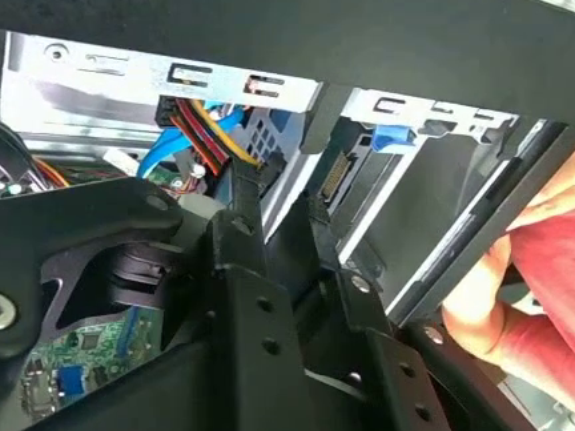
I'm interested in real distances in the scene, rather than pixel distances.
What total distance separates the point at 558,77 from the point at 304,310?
129mm

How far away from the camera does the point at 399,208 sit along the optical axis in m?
0.301

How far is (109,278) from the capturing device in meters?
0.106

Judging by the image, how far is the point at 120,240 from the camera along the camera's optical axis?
100 mm

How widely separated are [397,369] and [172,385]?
43mm

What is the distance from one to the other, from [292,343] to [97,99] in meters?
0.269

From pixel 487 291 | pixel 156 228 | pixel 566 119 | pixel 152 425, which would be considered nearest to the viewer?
pixel 152 425

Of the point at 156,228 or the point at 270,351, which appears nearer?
the point at 270,351

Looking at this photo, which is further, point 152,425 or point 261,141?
point 261,141

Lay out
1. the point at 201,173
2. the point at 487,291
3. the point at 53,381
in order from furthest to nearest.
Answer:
the point at 487,291 → the point at 53,381 → the point at 201,173

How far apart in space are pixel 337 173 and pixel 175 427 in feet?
0.506

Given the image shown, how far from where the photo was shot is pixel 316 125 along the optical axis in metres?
0.165

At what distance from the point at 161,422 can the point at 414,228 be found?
0.760 feet

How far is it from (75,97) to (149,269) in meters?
0.233

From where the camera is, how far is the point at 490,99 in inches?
7.31

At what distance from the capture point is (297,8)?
131 mm

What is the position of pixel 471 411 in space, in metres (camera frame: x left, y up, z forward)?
(-0.037, -0.040, 0.109)

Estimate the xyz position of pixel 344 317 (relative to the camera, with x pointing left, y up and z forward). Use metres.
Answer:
(-0.012, -0.022, 0.116)

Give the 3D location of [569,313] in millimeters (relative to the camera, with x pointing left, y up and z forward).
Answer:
(-383, -134, 754)

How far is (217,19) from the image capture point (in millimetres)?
123

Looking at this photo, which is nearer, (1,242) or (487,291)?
(1,242)

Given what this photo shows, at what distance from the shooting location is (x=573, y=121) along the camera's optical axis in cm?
21.6

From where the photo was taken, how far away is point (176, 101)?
174 millimetres
